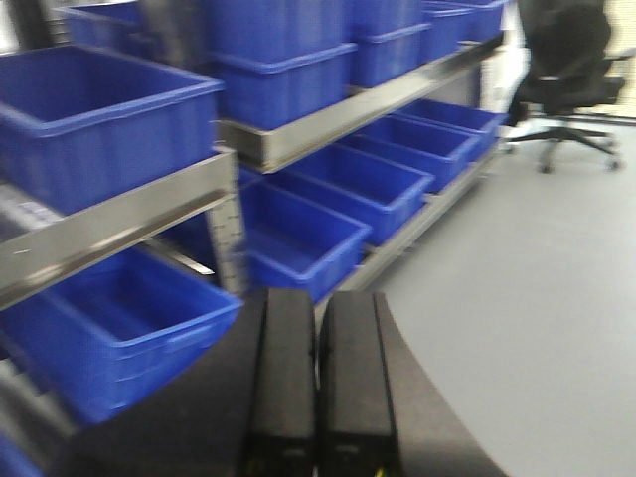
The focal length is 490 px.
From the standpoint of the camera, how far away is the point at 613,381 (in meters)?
1.328

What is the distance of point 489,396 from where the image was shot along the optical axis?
1.323 m

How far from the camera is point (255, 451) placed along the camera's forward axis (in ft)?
0.245

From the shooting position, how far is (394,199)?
2.053 metres

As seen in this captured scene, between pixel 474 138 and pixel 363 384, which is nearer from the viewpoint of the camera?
pixel 363 384

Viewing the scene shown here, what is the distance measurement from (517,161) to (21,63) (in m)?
2.535

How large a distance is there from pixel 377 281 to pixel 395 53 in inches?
32.42

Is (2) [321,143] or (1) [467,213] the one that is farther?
(1) [467,213]

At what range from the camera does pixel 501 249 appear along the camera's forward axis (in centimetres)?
199.5

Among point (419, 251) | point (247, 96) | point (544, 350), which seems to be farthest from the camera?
point (419, 251)

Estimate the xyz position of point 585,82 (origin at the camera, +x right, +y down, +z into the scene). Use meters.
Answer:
(1.628, -0.785, 2.930)

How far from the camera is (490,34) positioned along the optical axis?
2.344m

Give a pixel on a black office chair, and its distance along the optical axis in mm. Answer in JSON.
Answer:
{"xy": [571, 60], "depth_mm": 2899}

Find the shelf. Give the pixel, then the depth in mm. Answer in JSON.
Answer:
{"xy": [328, 123], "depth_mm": 1343}

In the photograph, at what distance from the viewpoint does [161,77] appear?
1.049m

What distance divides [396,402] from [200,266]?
1.246 metres

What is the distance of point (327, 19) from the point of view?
3.961ft

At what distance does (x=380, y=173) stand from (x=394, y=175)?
0.217 feet

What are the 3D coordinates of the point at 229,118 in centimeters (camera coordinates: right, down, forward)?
(-20.2, -24.6, 124.3)
